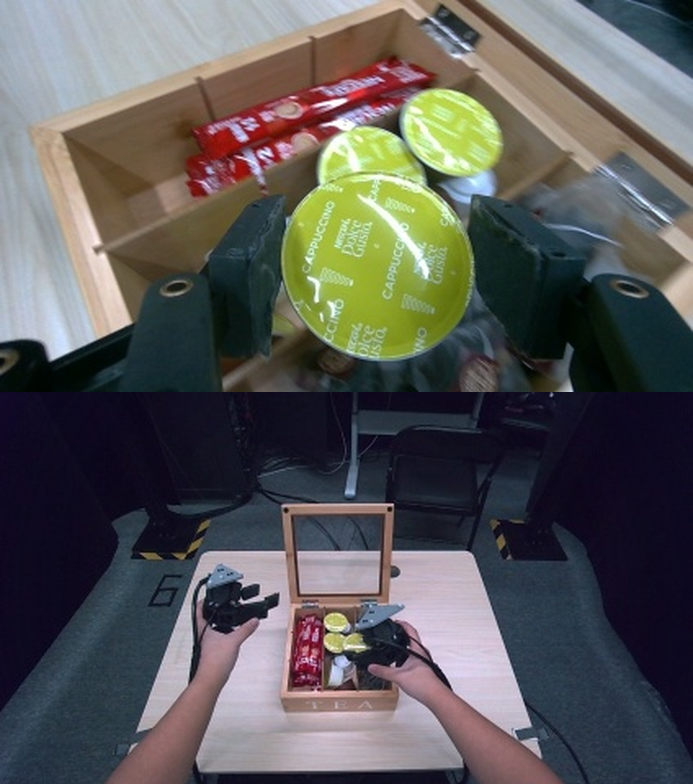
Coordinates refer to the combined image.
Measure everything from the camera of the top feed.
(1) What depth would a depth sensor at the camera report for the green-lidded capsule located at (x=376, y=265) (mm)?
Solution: 82 mm
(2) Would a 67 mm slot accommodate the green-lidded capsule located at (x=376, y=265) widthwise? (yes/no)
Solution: yes
